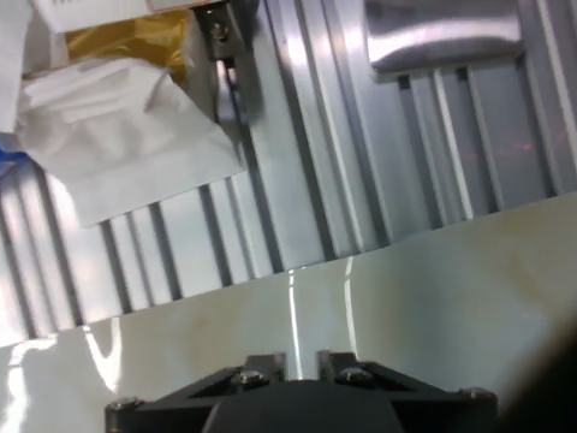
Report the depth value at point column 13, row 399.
About 434mm.

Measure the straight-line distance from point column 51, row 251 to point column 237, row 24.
About 219mm.

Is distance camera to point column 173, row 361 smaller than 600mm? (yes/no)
Yes.

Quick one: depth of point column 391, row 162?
About 381mm.

